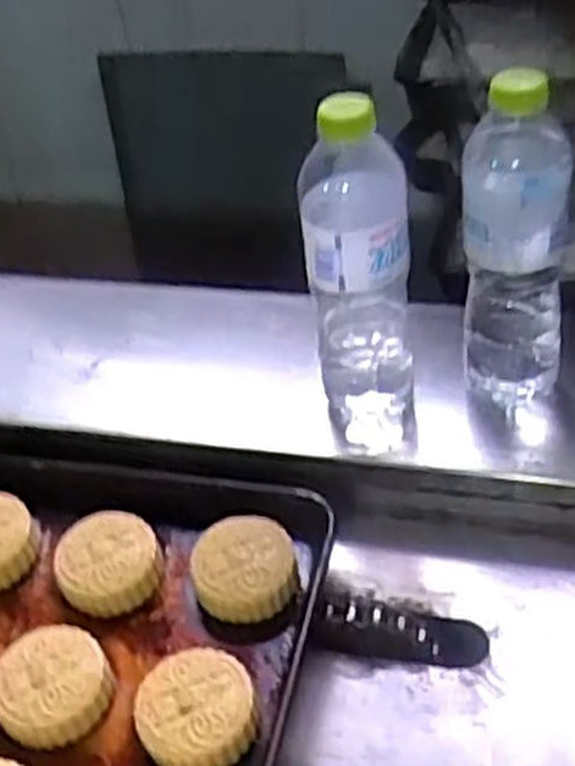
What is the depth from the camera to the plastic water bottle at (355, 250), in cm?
60.7
